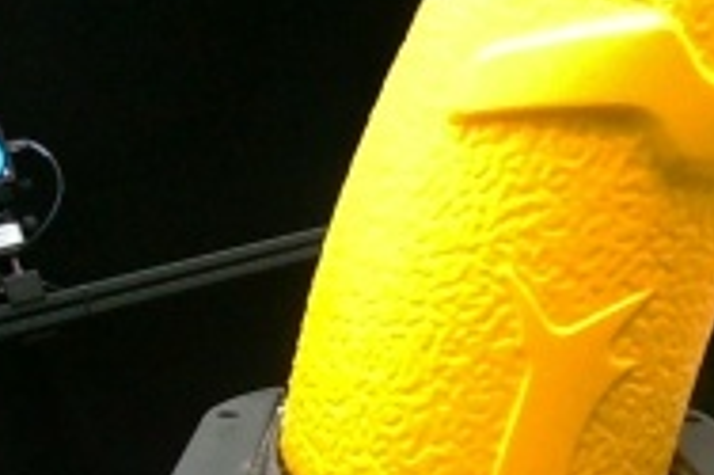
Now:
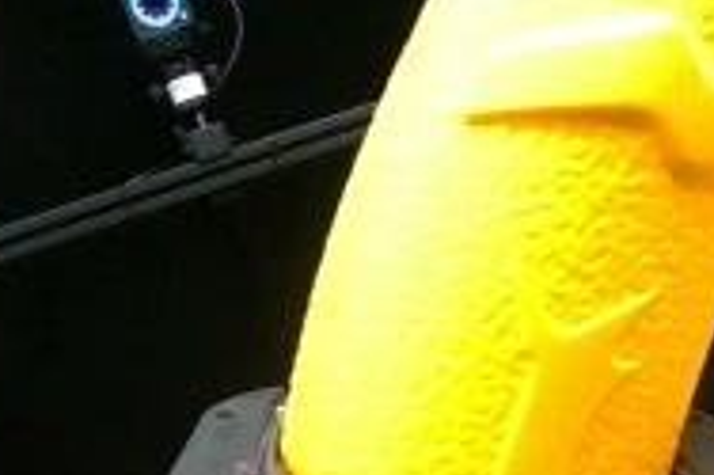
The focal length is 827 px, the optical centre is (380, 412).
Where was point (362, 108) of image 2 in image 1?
[179, 261]
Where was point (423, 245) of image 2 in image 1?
moved
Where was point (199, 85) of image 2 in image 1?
[17, 234]
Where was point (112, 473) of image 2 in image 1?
out of view
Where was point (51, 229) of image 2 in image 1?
out of view
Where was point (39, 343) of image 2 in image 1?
out of view
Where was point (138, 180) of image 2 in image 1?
out of view
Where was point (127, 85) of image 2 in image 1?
out of view
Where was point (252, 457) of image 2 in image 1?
on the gripper
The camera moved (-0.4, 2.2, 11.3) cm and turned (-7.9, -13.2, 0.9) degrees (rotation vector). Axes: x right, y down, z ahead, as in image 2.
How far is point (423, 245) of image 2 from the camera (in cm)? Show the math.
In image 1: it moved, so can't triangulate
Depth ≈ 7.4 cm
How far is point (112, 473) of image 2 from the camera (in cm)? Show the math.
In image 1: out of view, so can't triangulate
Depth ≈ 115.3 cm
